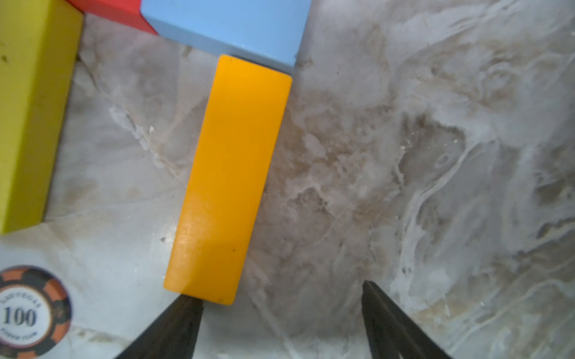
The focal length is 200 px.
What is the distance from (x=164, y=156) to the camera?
9.2 centimetres

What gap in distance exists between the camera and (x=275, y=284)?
0.325ft

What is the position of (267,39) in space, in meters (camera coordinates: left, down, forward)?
(0.006, -0.049, 0.077)

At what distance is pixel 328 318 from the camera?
0.10 m

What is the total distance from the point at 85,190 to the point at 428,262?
16.7 cm

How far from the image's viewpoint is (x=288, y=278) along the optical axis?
3.90 inches

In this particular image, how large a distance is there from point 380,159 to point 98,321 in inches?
6.02

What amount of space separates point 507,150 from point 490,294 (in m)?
0.07

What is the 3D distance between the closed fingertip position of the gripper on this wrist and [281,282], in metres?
0.005

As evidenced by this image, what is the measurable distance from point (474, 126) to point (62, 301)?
20.9 centimetres

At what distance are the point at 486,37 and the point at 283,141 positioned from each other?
107 mm

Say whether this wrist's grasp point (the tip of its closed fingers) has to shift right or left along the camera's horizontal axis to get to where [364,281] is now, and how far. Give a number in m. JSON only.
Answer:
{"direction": "right", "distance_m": 0.040}

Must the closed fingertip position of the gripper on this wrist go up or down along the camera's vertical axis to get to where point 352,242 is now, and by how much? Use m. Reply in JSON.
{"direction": "up", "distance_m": 0.021}

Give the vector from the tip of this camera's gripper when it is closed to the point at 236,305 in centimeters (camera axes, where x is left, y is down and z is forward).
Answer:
(2.4, 0.7, 0.4)

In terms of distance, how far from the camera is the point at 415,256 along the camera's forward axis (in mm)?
102

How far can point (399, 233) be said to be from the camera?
100mm

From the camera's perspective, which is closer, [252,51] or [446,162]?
[252,51]

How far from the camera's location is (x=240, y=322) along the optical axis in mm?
99

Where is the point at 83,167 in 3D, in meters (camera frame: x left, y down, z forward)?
(0.090, -0.005, 0.090)

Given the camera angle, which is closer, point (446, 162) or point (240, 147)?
point (240, 147)

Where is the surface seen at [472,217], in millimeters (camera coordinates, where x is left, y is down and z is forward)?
(-95, 19, 102)

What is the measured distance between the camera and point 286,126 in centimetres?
9.4

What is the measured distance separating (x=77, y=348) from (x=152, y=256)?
55 mm

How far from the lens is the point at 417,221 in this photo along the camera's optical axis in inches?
3.96

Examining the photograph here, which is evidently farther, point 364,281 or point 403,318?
point 364,281
